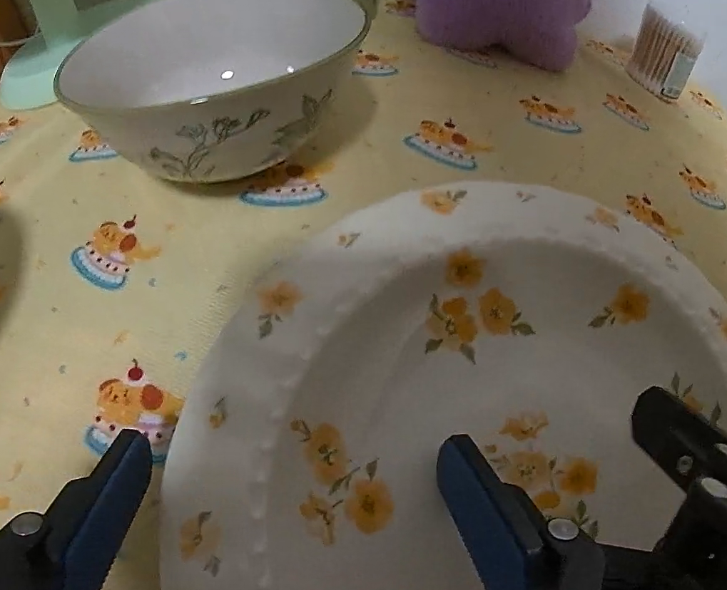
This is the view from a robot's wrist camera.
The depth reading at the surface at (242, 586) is 0.080 m.
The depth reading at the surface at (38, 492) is 0.109 m.
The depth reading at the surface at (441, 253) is 0.135 m.
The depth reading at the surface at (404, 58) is 0.257 m.
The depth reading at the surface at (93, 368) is 0.135 m.
